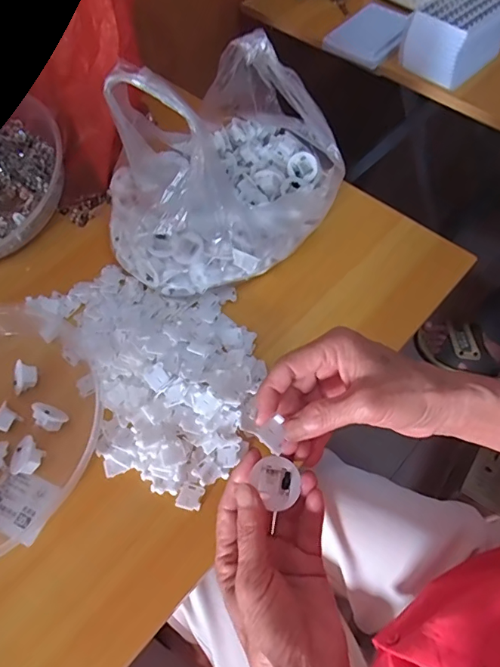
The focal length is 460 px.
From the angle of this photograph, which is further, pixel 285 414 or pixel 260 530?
pixel 285 414

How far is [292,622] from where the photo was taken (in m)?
0.253

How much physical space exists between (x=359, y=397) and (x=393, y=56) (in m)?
0.646

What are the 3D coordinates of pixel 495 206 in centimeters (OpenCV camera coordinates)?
(66.2, -34.4, 124.4)

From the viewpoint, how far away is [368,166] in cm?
106.7

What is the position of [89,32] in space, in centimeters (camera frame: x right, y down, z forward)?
(-17.3, -32.3, 49.6)

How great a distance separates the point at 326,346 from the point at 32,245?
42.9 cm

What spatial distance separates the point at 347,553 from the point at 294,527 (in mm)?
152

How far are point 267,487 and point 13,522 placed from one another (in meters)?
0.235

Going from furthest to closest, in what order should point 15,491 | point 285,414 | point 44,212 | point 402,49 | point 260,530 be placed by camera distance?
point 402,49
point 44,212
point 15,491
point 285,414
point 260,530

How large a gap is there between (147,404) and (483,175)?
1140 millimetres

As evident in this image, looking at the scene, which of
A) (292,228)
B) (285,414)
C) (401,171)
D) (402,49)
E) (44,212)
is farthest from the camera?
(401,171)

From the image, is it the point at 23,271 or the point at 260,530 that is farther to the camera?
the point at 23,271

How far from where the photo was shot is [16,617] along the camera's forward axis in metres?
0.350

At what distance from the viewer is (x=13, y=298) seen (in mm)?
534

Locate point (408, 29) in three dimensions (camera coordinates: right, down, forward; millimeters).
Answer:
(231, -442, 669)

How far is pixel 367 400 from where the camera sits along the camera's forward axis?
271 mm

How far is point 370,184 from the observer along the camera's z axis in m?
1.105

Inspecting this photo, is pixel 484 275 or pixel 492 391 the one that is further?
pixel 484 275

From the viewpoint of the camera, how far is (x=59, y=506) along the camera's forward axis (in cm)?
39.3

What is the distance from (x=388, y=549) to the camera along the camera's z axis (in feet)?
1.407

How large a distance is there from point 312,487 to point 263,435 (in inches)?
1.77

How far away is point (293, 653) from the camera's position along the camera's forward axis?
244 millimetres
